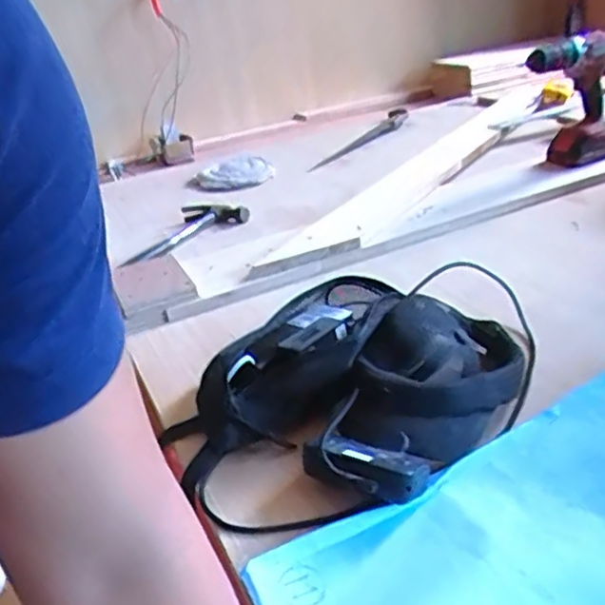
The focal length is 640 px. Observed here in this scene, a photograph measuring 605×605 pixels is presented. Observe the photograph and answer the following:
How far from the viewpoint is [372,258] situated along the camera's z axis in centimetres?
97.9

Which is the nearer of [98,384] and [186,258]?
[98,384]

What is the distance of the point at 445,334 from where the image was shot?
0.627 metres

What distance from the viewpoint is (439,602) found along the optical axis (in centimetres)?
44.2

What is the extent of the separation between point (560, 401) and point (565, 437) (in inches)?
1.83

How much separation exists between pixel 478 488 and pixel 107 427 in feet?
1.104

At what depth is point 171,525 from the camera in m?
0.338

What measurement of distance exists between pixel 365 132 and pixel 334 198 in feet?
1.362

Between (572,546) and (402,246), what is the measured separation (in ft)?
2.063

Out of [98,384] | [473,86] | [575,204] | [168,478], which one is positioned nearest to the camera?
[98,384]

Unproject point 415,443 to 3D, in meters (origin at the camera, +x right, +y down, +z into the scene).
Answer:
(0.098, 0.123, 0.559)

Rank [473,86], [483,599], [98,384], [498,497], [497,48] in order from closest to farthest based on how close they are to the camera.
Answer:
[98,384] < [483,599] < [498,497] < [497,48] < [473,86]

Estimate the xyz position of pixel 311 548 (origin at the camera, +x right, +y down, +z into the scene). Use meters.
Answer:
(0.007, 0.189, 0.493)

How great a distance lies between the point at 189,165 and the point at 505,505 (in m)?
1.859

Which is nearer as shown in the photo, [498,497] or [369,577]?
[369,577]

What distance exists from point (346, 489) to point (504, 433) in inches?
5.84

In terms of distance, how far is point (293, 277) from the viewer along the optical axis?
92.3cm

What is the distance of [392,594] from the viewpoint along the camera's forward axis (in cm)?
45.4

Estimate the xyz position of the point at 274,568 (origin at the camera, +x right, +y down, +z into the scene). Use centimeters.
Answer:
(-2.1, 19.9, 48.0)

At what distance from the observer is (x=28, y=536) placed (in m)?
0.308

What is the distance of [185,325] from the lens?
33.82 inches

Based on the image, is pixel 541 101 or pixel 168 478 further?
pixel 541 101

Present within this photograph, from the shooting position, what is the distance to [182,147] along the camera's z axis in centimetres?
220.1
